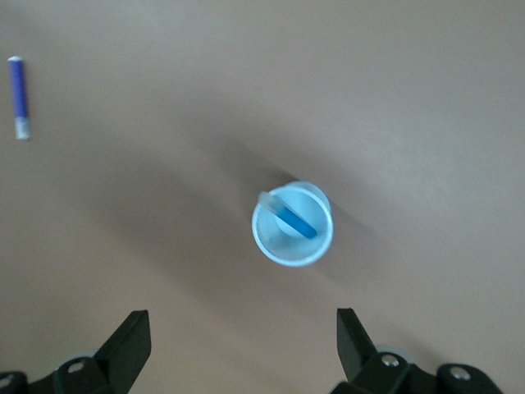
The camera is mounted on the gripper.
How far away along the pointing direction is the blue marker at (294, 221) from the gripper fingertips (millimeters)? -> 213 mm
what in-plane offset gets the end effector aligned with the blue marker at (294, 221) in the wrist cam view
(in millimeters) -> 48 mm to the right, 8 mm up
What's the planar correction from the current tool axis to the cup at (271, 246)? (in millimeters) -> 21 mm to the right, 21 mm down
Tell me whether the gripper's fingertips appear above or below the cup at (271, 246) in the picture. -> below
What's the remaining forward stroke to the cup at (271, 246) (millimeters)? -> 206 mm
